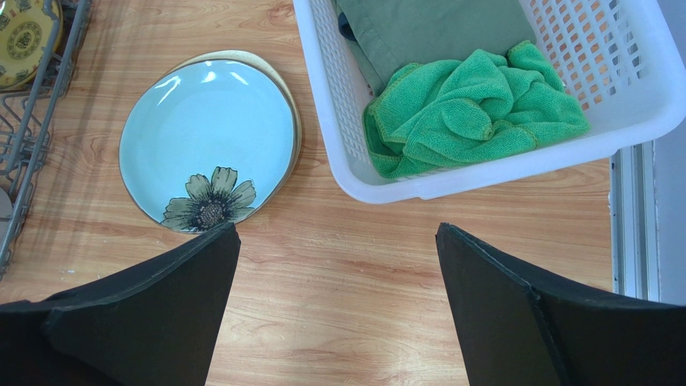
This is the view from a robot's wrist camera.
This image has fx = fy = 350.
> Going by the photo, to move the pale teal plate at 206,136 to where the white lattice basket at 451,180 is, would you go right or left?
Right.
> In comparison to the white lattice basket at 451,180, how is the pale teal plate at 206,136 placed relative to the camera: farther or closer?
Farther.
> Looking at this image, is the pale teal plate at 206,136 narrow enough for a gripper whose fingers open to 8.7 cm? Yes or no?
No.
